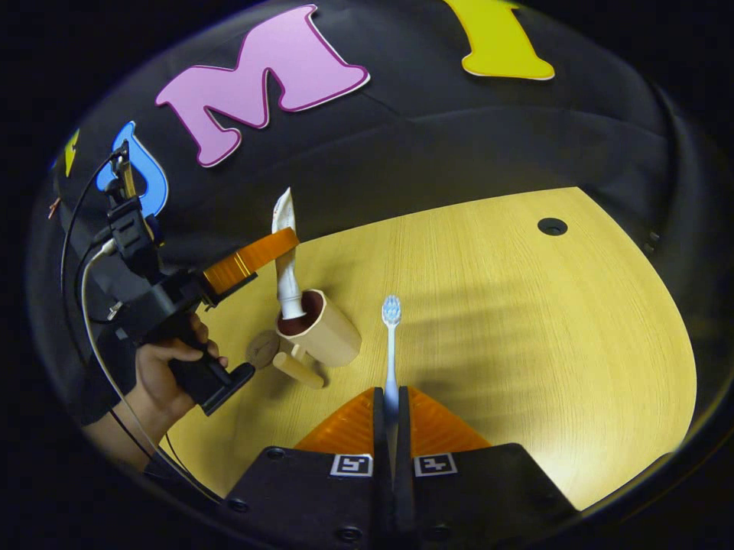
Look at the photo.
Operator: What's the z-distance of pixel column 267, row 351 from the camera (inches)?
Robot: 15.8in
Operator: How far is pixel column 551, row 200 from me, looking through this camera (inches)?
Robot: 14.6in
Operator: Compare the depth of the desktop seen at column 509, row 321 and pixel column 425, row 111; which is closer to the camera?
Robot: The desktop seen at column 509, row 321
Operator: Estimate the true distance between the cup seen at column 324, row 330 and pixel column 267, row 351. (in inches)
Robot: 8.0in
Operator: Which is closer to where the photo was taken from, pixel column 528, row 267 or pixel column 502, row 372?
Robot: Pixel column 502, row 372
